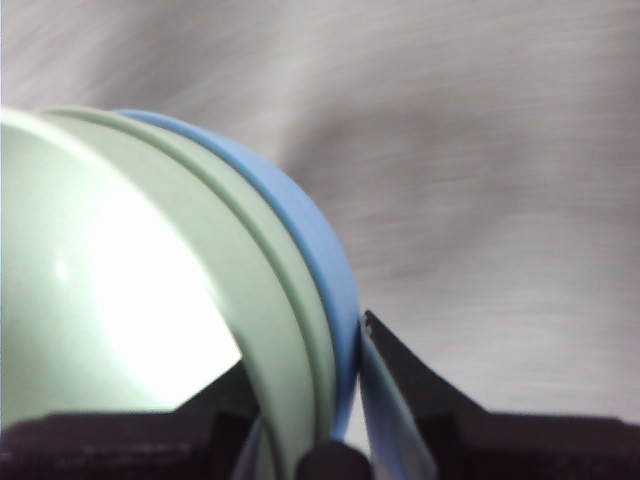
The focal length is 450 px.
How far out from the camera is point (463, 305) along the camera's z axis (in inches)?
9.11

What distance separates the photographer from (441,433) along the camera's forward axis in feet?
0.223

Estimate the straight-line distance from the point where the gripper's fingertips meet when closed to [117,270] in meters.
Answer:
0.073

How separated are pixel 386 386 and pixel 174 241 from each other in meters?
0.052

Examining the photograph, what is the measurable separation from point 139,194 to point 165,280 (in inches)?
3.11

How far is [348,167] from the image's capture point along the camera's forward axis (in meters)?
0.261

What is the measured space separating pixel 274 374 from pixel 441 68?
0.214 m

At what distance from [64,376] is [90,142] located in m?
0.109

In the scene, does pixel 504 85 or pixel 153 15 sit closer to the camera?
pixel 504 85

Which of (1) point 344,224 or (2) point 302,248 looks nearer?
(2) point 302,248

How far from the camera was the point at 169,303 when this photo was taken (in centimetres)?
15.2

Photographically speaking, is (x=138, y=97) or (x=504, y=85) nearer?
(x=504, y=85)

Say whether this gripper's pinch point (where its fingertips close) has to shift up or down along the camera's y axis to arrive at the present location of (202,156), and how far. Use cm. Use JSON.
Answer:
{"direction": "up", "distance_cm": 4.4}

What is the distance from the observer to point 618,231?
0.688 ft

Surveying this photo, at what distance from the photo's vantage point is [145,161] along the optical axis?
0.282 feet

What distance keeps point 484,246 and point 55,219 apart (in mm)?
187

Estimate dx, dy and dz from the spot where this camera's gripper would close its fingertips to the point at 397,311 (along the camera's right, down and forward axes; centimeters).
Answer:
(3.8, 1.4, 11.0)

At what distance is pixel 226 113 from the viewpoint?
11.65 inches

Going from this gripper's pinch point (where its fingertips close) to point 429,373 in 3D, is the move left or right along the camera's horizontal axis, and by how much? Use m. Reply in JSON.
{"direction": "right", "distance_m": 0.022}

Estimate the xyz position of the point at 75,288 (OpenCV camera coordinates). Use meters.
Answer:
(-0.084, 0.017, 0.152)

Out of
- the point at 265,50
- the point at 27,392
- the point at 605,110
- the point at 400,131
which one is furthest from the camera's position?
the point at 265,50

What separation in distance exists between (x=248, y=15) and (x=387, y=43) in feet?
0.330

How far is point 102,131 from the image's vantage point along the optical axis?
0.089 meters

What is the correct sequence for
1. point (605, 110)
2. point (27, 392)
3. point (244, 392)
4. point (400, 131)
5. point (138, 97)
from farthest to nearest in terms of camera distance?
point (138, 97) > point (400, 131) > point (605, 110) > point (27, 392) > point (244, 392)

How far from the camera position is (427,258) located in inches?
9.44

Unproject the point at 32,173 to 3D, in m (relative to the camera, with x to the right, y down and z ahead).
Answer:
(-0.084, -0.018, 0.129)

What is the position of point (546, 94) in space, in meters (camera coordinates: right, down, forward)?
(0.109, -0.072, 0.226)
